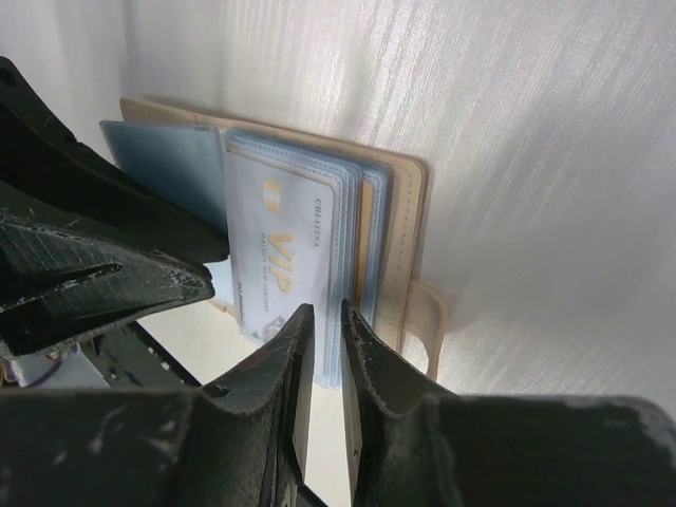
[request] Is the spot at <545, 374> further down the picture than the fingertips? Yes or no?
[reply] yes
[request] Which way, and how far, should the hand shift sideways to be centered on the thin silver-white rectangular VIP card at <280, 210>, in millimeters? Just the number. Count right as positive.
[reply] -17
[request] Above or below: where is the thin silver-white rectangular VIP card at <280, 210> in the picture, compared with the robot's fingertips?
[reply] above
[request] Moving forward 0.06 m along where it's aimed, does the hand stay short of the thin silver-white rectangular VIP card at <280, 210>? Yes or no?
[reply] no
